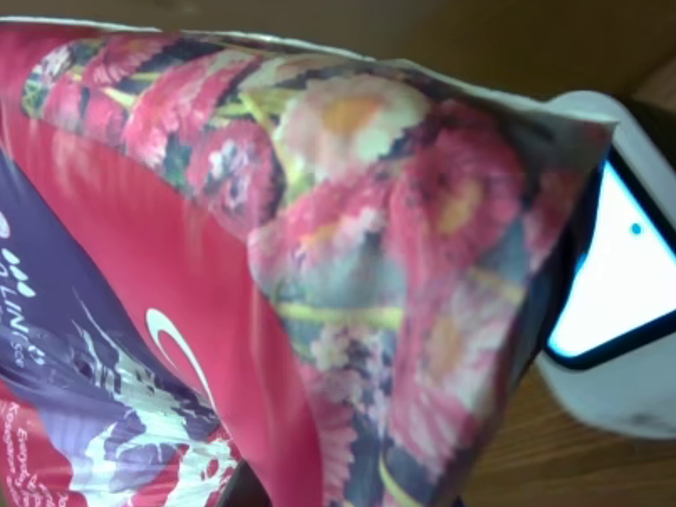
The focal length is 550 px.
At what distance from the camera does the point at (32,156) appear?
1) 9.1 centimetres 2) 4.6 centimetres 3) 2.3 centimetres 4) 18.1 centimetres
1
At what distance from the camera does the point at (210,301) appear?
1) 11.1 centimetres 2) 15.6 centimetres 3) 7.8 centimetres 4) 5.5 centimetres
3
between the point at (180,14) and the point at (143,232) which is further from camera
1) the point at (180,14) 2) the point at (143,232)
1
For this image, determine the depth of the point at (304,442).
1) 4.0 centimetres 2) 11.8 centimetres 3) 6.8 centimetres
3
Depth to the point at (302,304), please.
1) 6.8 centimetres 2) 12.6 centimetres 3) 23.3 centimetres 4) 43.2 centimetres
1
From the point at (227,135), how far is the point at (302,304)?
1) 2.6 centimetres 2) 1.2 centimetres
1
